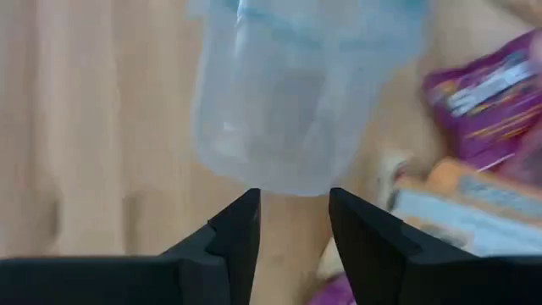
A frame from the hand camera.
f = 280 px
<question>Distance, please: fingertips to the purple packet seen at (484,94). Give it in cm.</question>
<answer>17.4</answer>
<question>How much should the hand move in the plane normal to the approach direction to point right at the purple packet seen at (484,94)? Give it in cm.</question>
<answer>13.9 right and 3.0 up</answer>
